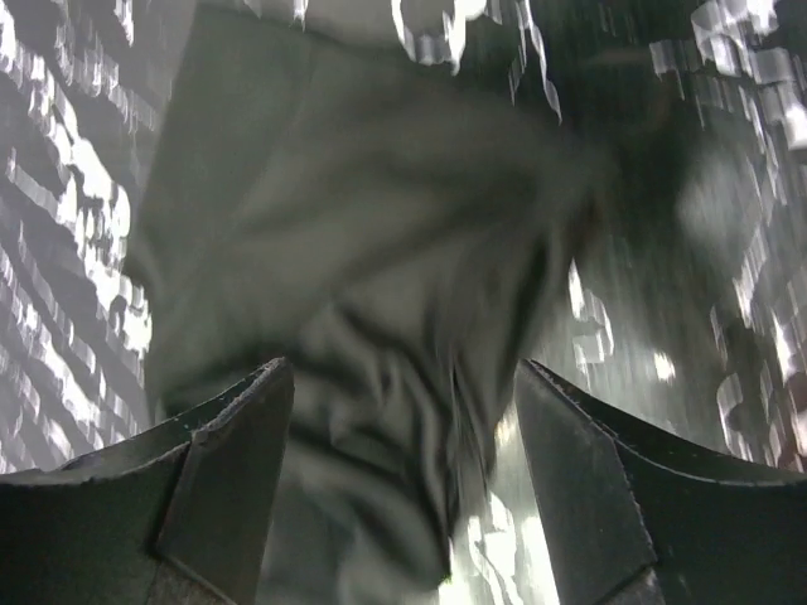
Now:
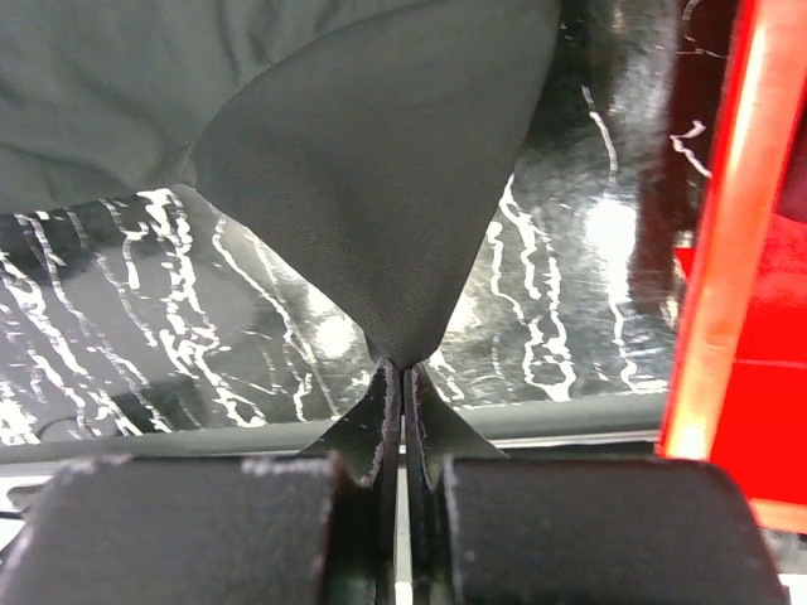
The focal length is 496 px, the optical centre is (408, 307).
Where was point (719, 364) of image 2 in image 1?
out of view
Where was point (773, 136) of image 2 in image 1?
out of view
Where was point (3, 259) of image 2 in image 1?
out of view
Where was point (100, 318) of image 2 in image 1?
out of view
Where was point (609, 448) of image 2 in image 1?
out of view
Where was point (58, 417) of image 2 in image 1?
out of view
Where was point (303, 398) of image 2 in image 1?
out of view
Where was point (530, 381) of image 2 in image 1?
out of view
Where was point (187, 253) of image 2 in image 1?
out of view
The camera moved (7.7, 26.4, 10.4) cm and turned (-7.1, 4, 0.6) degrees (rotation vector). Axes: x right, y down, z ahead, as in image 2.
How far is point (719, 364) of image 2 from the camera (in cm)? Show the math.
In image 1: out of view, so can't triangulate
Depth: about 14.5 cm
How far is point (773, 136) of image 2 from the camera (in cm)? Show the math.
In image 1: out of view, so can't triangulate
Depth: about 11.5 cm
